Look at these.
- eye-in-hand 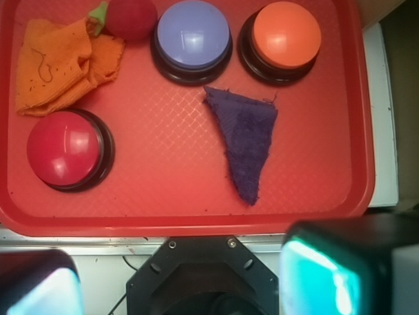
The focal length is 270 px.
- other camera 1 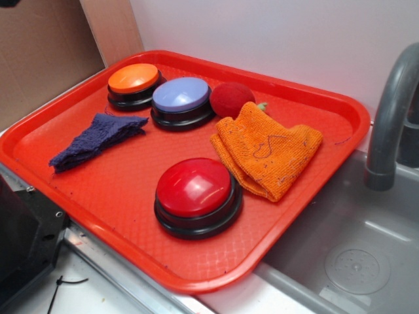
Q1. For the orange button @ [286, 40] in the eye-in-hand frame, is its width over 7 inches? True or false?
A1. False

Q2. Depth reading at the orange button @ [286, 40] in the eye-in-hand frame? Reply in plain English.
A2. From the lens, the orange button @ [286, 40] in the eye-in-hand frame is about 11 inches away.

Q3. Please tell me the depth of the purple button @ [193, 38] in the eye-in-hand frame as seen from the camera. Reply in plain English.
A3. The distance between the lens and the purple button @ [193, 38] in the eye-in-hand frame is 11 inches.

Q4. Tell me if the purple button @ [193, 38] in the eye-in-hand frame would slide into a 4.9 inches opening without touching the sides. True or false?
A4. True

